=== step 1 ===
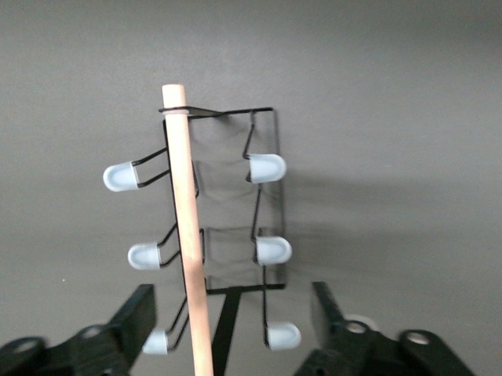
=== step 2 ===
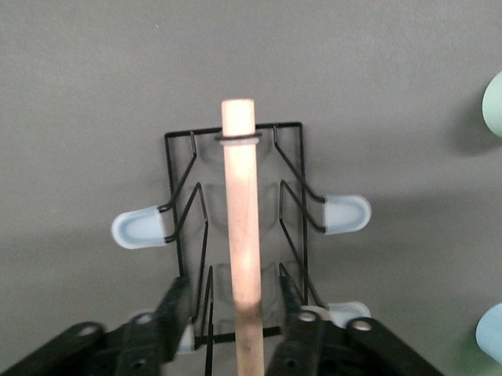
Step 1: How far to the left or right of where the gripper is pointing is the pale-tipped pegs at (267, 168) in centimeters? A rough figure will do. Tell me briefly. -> Approximately 2 centimetres to the right.
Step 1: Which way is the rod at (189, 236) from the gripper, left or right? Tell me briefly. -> I'd say left.
